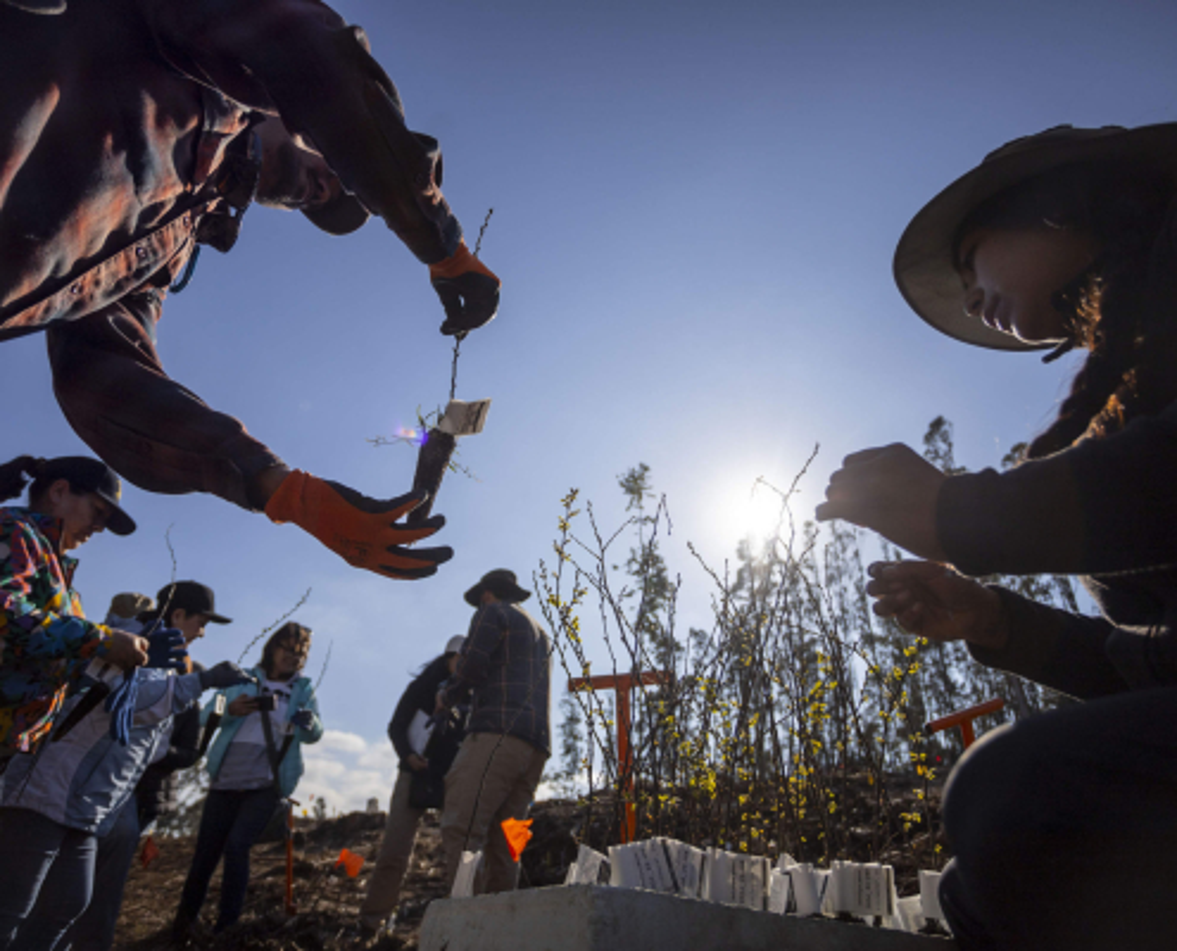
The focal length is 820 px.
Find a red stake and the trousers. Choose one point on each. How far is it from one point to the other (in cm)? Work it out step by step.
Red stake: pixel (624, 726), depth ~ 323.7 cm
Trousers: pixel (486, 804), depth ~ 406.6 cm
Gap in the image plane ~ 91.1 cm
Depth gap = 406.6 - 323.7 = 82.9 cm
Total distance = sqrt(gap in the image plane**2 + depth gap**2) = sqrt(91.1**2 + 82.9**2) = 123.2 cm
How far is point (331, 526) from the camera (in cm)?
185.1
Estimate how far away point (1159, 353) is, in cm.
143.8
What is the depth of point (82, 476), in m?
3.03
